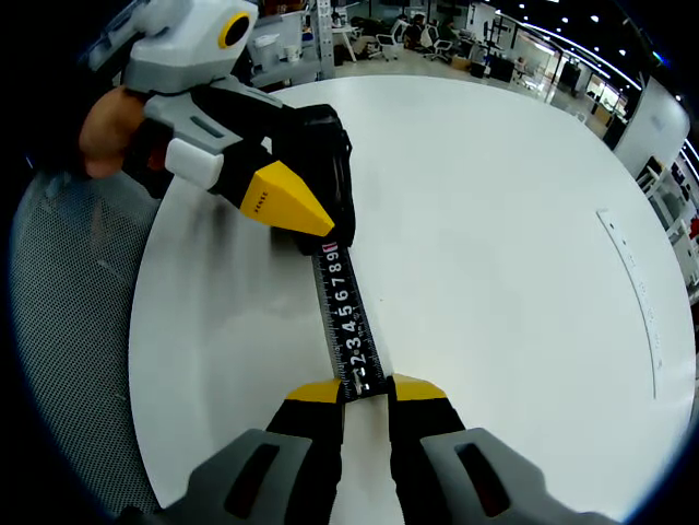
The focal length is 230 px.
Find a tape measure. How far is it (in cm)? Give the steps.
Position in the image: (347, 333)
Opposite edges: (325, 327), (365, 315)
Span in pixels = √((365 - 325)² + (327 - 315)²) = 42 px
Actual span ≈ 2.3 cm
Depth = focal length · actual span / span in pixels = 230 · 2.3 / 42 = 12.6 cm
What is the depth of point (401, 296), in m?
0.150
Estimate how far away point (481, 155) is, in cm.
22.4
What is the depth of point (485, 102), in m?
0.322
